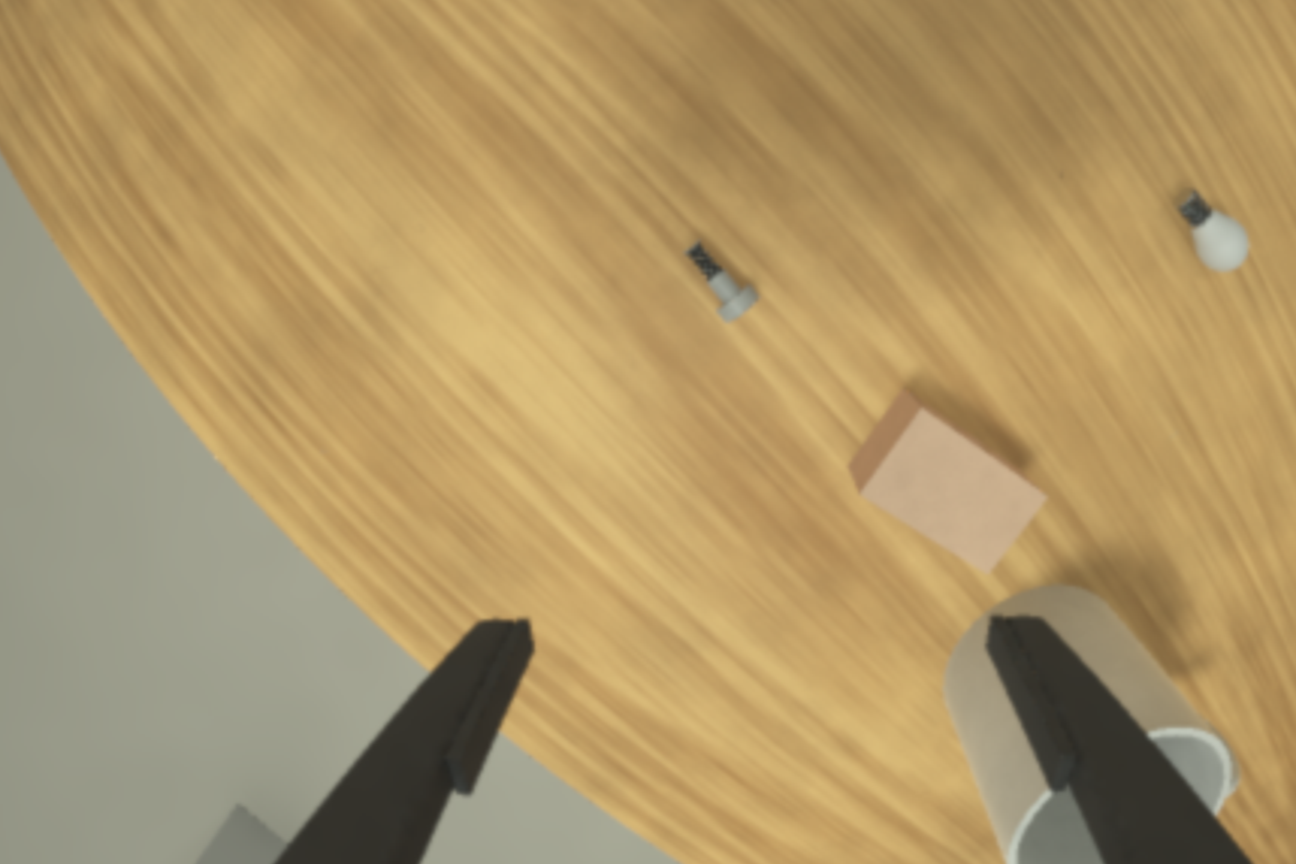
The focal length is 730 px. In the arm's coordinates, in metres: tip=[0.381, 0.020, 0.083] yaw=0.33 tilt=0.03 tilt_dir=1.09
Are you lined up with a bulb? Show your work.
Bulb: pixel (1212, 231)
Where the gripper would land: (748, 393)
Error right in the picture: about 0.176 m
Error up in the picture: about 0.069 m
Picture right, in the arm's axes = (cos(yaw), sin(yaw)) = (cos(0.33), sin(0.33)) = (0.946, 0.324)
Picture up, in the arm's axes = (-sin(yaw), cos(yaw)) = (-0.324, 0.946)
Move = error right * picture right + error up * picture up = 0.176 * (0.946, 0.324) + 0.069 * (-0.324, 0.946) = (0.144, 0.122) m
New position = tip + move = (0.381, 0.020) + (0.144, 0.122) = (0.525, 0.142) m
Distance to move = sqrt(0.144^2 + 0.122^2) = 0.189 m
Lined up (within 0.02 m)? 0.189 >= 0.02, so no
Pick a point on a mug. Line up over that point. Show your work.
Mug: pixel (1013, 771)
Where the gripper would land: (748, 393)
Error right in the picture: about 0.088 m
Error up in the picture: about -0.113 m
Picture right, in the arm's axes = (cos(yaw), sin(yaw)) = (cos(0.33), sin(0.33)) = (0.946, 0.324)
Picture up, in the arm's axes = (-sin(yaw), cos(yaw)) = (-0.324, 0.946)
Move = error right * picture right + error up * picture up = 0.088 * (0.946, 0.324) + (-0.113) * (-0.324, 0.946) = (0.120, -0.078) m
New position = tip + move = (0.381, 0.020) + (0.120, -0.078) = (0.501, -0.058) m
Distance to move = sqrt(0.120^2 + (-0.078)^2) = 0.143 m
Already lined up (within 0.02 m)? 0.143 >= 0.02, so no
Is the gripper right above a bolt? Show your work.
Bolt: pixel (723, 285)
Where the gripper would land: (748, 393)
Error right in the picture: about -0.008 m
Error up in the picture: about 0.041 m
Picture right, in the arm's axes = (cos(yaw), sin(yaw)) = (cos(0.33), sin(0.33)) = (0.946, 0.324)
Picture up, in the arm's axes = (-sin(yaw), cos(yaw)) = (-0.324, 0.946)
Move = error right * picture right + error up * picture up = -0.008 * (0.946, 0.324) + 0.041 * (-0.324, 0.946) = (-0.021, 0.036) m
New position = tip + move = (0.381, 0.020) + (-0.021, 0.036) = (0.360, 0.056) m
Distance to move = sqrt((-0.021)^2 + 0.036^2) = 0.042 m
Lined up (within 0.02 m)? 0.042 >= 0.02, so no
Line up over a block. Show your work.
Block: pixel (944, 481)
Where the gripper would land: (748, 393)
Error right in the picture: about 0.067 m
Error up in the picture: about -0.025 m
Picture right, in the arm's axes = (cos(yaw), sin(yaw)) = (cos(0.33), sin(0.33)) = (0.946, 0.324)
Picture up, in the arm's axes = (-sin(yaw), cos(yaw)) = (-0.324, 0.946)
Move = error right * picture right + error up * picture up = 0.067 * (0.946, 0.324) + (-0.025) * (-0.324, 0.946) = (0.071, -0.002) m
New position = tip + move = (0.381, 0.020) + (0.071, -0.002) = (0.452, 0.018) m
Distance to move = sqrt(0.071^2 + (-0.002)^2) = 0.071 m
Already lined up (within 0.02 m)? 0.071 >= 0.02, so no
